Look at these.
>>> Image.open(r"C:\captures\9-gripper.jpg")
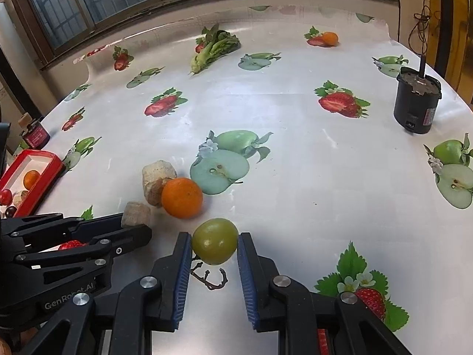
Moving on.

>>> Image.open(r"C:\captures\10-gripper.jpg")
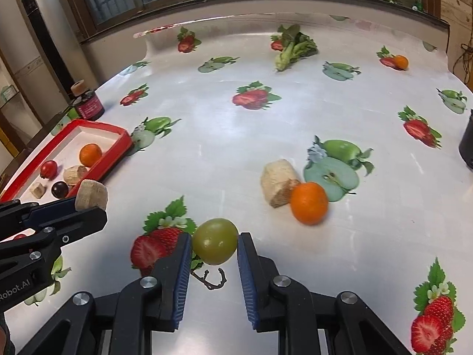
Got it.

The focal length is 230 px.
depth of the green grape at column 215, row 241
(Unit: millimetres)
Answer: It's 119mm away.
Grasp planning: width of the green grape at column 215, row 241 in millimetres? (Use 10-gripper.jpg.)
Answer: 27mm or so.
